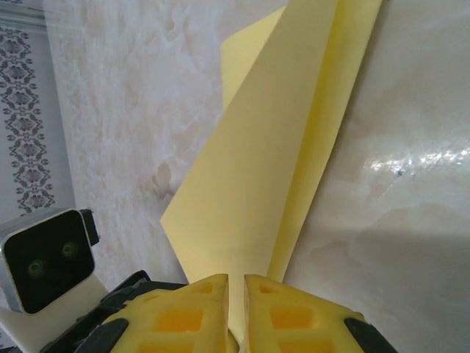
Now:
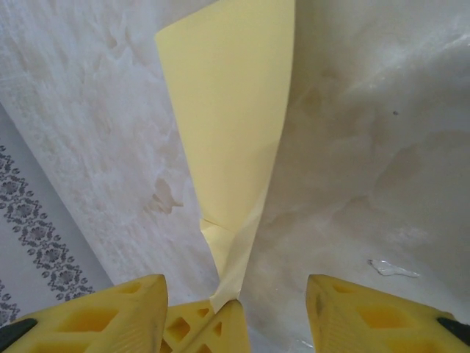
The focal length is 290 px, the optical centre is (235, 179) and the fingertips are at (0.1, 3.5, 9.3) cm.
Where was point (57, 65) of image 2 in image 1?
[114, 29]
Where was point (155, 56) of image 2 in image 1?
[203, 50]
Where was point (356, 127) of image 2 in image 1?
[361, 175]
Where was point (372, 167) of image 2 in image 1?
[362, 217]
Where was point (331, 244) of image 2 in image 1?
[300, 279]
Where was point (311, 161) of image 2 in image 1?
[309, 193]
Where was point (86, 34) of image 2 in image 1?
[150, 10]
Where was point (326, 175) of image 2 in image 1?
[318, 210]
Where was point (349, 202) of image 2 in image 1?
[330, 243]
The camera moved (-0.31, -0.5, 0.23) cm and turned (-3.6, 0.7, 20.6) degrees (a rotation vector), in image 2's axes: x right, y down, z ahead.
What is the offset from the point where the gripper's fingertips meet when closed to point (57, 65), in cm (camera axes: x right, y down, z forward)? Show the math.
In image 1: (114, 29)
Lens distortion: small
Corrected for the turn = (114, 29) rotated by (3.6, -0.7, -20.6) degrees = (56, 60)
Parallax in y = 60 - 65 = -5 px, too small to triangulate
Estimated depth ≈ 25.8 cm
Right of the camera ≈ -16.0 cm
Down from the camera ≈ -10.3 cm
Offset = (right, down, depth) - fingertips = (-16.0, -10.3, 25.8) - (0.1, 3.5, 9.3) = (-16.1, -13.8, 16.5) cm
Would closing now pinch that exact spot? no
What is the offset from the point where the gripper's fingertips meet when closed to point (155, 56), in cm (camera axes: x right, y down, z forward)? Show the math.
In image 1: (203, 50)
Lens distortion: small
Corrected for the turn = (203, 50) rotated by (3.6, -0.7, -20.6) degrees = (150, 49)
Parallax in y = 49 - 56 = -7 px, too small to triangulate
Estimated depth ≈ 14.8 cm
Right of the camera = (x - centre x) × depth / focal length = (155 - 235) × 14.8 / 290 = -4.1 cm
Down from the camera = (y - centre y) × depth / focal length = (56 - 179) × 14.8 / 290 = -6.3 cm
Offset = (right, down, depth) - fingertips = (-4.1, -6.3, 14.8) - (0.1, 3.5, 9.3) = (-4.2, -9.8, 5.5) cm
Would closing now pinch that exact spot? no
